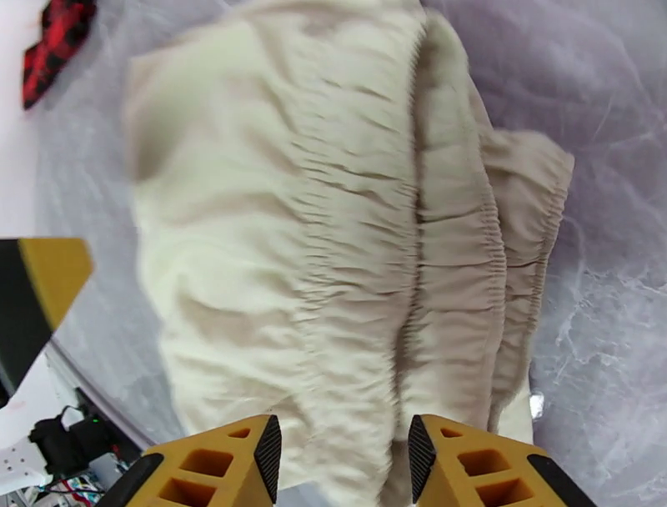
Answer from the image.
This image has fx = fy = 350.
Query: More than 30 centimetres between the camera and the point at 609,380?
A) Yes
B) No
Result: B) No
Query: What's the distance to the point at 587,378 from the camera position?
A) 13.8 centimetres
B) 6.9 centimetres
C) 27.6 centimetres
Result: A) 13.8 centimetres
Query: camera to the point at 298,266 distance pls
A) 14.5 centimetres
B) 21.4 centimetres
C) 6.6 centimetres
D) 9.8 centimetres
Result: A) 14.5 centimetres
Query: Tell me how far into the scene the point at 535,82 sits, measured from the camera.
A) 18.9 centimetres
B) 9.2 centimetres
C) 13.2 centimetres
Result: C) 13.2 centimetres
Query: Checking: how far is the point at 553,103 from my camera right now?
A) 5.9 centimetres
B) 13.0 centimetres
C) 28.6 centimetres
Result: B) 13.0 centimetres
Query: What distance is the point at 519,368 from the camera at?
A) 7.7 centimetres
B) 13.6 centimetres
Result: B) 13.6 centimetres
